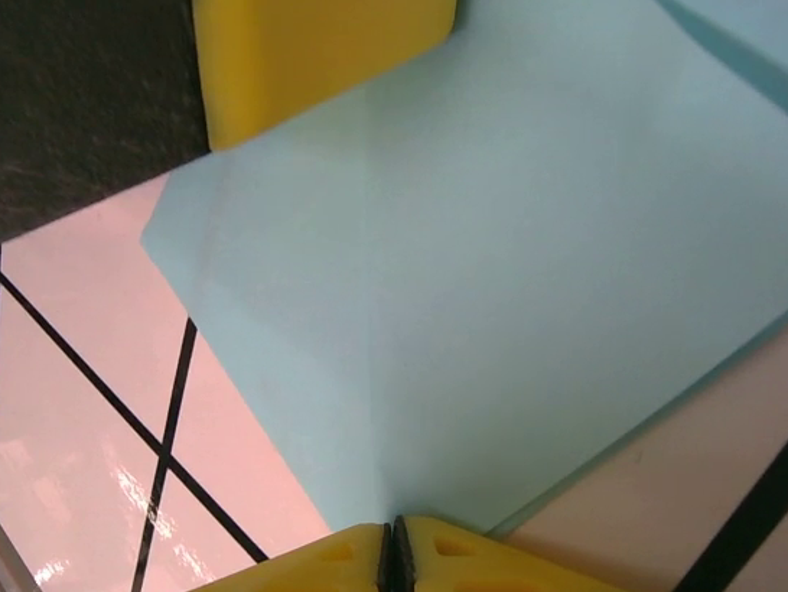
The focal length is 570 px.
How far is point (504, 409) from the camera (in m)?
0.080
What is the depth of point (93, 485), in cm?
16.3
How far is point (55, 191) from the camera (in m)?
0.053
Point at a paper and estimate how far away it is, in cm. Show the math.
Pixel: (453, 277)
Endpoints: (250, 404), (740, 81)
Size in the image = √((740 - 250)² + (404 - 81)²) = 587 px
Actual size ≈ 9.3 cm
Distance from the camera = focal length · actual size / size in the image = 570 · 9.3 / 587 = 9.0 cm
